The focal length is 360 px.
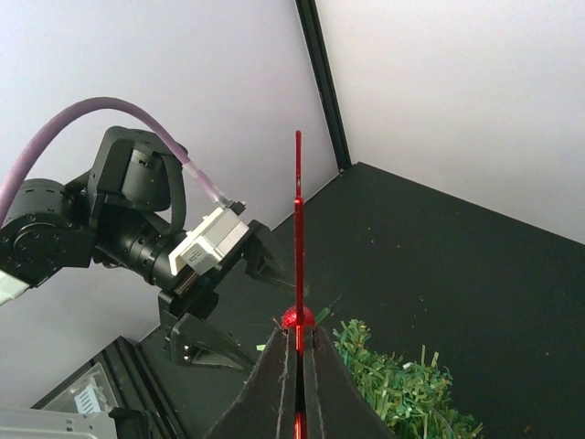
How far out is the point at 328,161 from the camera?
101.3 centimetres

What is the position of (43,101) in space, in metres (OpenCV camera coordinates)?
(-0.384, -0.187, 0.554)

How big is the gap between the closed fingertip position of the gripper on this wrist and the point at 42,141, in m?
0.16

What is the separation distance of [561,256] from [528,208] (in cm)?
10.1

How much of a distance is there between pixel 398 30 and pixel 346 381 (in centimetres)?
71.1

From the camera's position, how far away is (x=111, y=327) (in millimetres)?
783

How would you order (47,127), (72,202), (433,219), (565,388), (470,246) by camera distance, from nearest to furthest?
(47,127) → (72,202) → (565,388) → (470,246) → (433,219)

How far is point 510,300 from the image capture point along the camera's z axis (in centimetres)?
60.4

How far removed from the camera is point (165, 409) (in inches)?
25.79

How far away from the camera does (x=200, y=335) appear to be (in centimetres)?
27.4

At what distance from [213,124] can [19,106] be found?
329 millimetres

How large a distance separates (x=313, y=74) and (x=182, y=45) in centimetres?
33.2

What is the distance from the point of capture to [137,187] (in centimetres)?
30.7

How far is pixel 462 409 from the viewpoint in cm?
51.5

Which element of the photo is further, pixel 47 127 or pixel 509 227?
pixel 509 227

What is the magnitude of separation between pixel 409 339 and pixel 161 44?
2.201 ft

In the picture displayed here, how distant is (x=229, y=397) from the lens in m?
0.63

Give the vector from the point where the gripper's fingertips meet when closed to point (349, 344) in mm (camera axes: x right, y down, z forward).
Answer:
(35, 44, 127)

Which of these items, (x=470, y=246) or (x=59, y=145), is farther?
(x=470, y=246)

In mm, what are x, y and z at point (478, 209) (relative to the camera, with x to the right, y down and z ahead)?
(404, -23, 758)

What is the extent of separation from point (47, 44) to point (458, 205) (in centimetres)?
81.1

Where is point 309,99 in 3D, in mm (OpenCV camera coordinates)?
(51, -300, 883)

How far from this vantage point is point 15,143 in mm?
554

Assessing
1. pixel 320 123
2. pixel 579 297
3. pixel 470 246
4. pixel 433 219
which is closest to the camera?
pixel 579 297

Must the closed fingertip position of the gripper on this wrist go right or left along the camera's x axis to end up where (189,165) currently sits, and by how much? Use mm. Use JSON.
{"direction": "left", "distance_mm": 82}

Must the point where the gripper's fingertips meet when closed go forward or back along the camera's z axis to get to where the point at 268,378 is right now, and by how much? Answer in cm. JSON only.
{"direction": "back", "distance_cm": 3.0}
